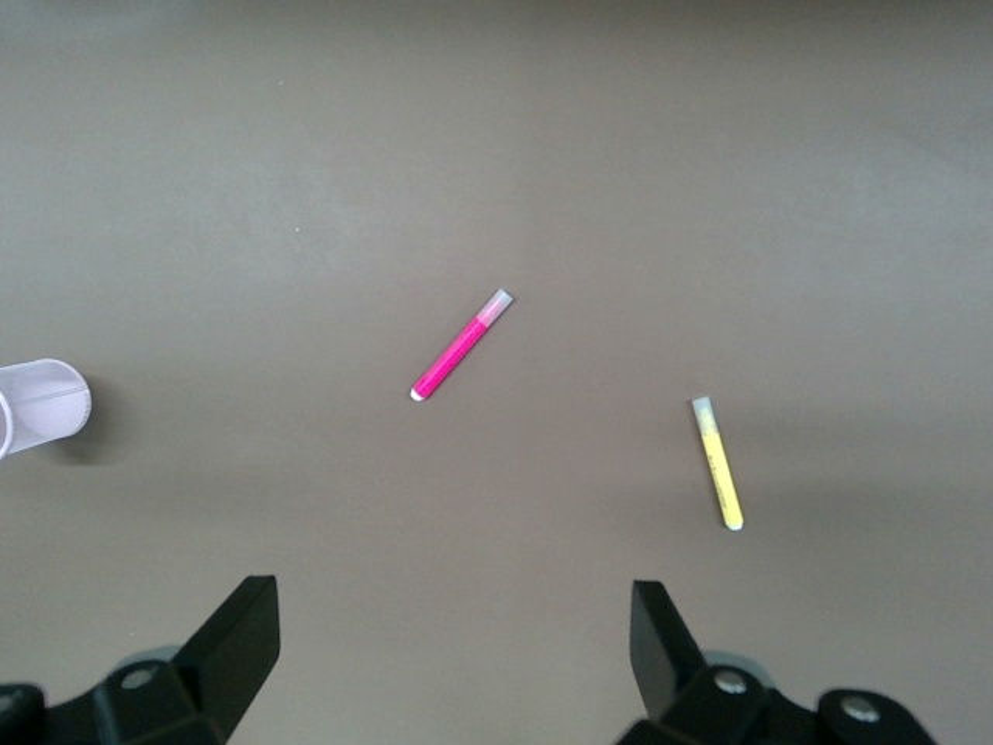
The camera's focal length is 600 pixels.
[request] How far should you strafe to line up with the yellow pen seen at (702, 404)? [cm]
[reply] Around 20cm to the right.
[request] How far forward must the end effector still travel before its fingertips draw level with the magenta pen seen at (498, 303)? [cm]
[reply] Still 41cm.
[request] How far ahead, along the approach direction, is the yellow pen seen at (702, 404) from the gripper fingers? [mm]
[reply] Roughly 399mm.
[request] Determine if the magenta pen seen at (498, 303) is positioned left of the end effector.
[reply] nope
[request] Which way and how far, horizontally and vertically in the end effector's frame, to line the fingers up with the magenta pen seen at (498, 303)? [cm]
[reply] Move 1cm to the right and 8cm up.
